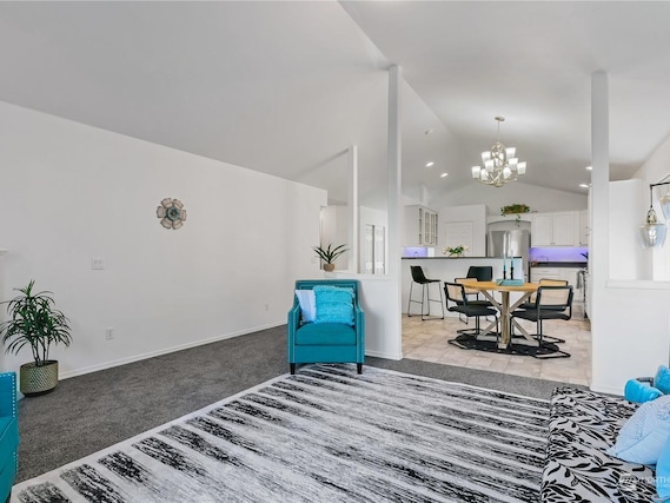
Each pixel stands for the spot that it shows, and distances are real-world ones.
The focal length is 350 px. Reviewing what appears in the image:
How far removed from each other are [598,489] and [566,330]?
5.25 metres

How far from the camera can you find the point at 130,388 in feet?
10.5

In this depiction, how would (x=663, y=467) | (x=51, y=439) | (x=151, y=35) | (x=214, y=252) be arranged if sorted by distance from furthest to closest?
(x=214, y=252) > (x=151, y=35) > (x=51, y=439) > (x=663, y=467)

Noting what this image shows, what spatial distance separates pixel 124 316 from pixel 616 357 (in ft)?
16.0

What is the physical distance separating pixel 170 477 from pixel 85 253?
8.92 ft

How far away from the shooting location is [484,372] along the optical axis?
358 centimetres

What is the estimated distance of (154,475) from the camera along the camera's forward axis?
1.89m

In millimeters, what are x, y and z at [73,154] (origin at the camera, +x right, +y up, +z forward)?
(-2632, 972, 3530)

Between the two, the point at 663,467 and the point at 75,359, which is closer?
the point at 663,467

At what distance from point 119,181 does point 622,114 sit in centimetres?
547

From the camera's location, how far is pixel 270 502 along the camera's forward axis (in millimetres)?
1696

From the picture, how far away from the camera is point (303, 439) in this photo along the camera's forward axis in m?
2.26

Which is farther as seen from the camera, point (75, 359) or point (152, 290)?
point (152, 290)

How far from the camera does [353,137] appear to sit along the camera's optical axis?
5.53m

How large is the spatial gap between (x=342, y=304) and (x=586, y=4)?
298 centimetres

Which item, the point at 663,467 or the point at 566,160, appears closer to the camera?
the point at 663,467

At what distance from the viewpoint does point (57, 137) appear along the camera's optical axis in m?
3.41

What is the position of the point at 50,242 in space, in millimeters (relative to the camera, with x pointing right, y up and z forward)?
(-2740, 91, 3368)

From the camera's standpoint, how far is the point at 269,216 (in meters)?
5.94

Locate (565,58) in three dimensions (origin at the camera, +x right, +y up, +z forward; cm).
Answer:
(189, 158, 293)

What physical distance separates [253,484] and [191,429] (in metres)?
0.80

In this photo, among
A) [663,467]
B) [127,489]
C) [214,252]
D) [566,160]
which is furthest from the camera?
[566,160]

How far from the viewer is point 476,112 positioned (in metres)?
4.85
